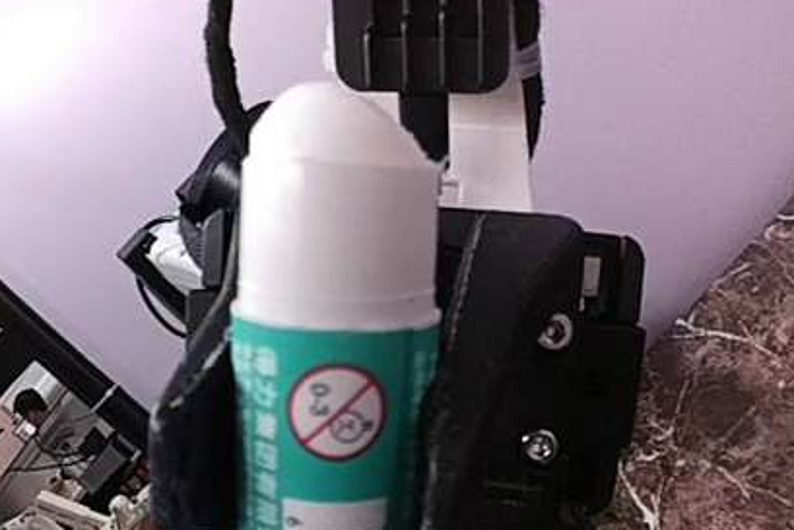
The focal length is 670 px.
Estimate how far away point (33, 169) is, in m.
0.62
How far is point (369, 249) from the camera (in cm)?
6.5
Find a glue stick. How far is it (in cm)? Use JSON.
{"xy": [332, 313], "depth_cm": 6.5}
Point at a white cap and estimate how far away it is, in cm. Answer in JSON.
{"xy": [338, 185], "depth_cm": 6.3}
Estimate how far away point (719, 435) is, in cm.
46.1
